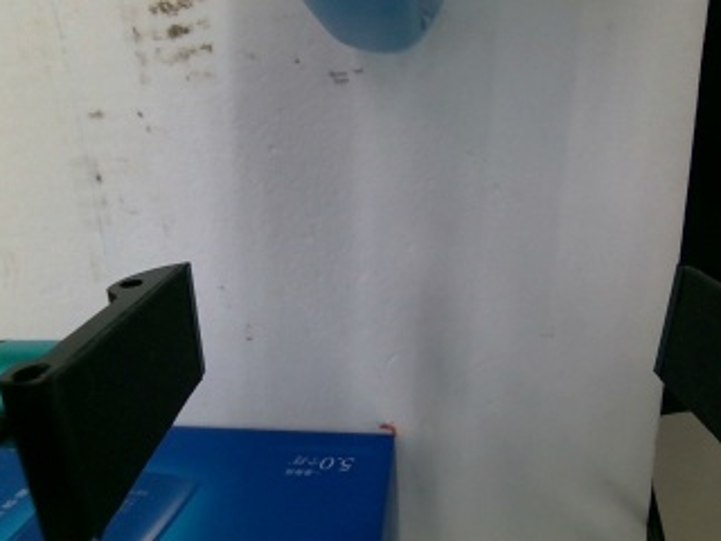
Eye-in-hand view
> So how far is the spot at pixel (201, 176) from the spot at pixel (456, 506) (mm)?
234 mm.
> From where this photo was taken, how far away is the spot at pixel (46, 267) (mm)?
280 mm.
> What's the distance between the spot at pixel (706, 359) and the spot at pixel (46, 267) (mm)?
308 mm.
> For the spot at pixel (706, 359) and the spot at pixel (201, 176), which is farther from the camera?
The spot at pixel (201, 176).
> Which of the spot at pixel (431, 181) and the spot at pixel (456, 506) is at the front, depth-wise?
The spot at pixel (431, 181).
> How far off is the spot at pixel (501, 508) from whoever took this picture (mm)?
282 mm.
